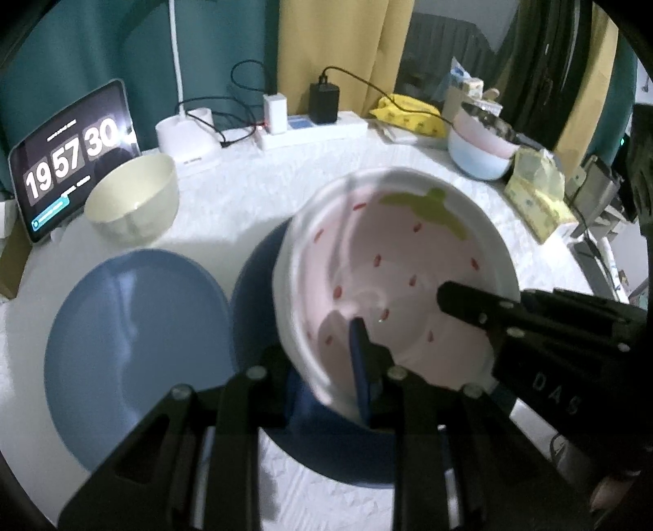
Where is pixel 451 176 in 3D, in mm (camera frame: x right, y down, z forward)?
(205, -142, 352)

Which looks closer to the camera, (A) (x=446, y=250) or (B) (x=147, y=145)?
(A) (x=446, y=250)

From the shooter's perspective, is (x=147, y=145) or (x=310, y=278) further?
(x=147, y=145)

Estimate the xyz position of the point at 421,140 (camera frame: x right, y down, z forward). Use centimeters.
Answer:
(17.4, -22.4, 39.0)

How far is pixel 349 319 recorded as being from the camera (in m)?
0.141

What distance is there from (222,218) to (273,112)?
17.9 centimetres

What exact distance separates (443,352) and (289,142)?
35.8 centimetres

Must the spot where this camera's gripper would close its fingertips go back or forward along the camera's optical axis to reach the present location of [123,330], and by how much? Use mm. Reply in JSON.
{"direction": "forward", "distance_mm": 31}

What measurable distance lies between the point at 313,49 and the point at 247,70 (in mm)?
116

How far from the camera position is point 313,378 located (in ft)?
0.261

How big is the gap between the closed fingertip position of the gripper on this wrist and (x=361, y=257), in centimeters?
4.7

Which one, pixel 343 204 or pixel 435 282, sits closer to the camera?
pixel 343 204

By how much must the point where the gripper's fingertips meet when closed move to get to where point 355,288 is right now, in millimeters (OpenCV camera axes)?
(18, -20, 17)

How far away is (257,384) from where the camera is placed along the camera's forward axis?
7.2 cm

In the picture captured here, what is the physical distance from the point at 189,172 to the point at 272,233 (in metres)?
0.261

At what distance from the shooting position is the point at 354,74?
0.351m

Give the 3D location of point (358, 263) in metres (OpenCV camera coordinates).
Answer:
(0.020, -0.001, 0.148)

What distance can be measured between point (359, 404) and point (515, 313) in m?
0.073

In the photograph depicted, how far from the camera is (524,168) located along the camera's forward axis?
272 mm

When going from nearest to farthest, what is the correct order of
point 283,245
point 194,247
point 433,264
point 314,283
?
point 283,245 → point 314,283 → point 433,264 → point 194,247

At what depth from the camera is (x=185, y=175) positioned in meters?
0.305

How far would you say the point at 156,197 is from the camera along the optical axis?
0.190m

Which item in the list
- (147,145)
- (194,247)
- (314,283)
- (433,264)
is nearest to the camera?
(314,283)

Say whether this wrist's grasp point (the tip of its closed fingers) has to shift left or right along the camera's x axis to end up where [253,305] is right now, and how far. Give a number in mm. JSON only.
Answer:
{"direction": "left", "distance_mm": 35}

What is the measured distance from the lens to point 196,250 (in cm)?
23.4

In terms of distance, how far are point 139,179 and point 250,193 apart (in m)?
0.152

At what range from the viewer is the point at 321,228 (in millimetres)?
115
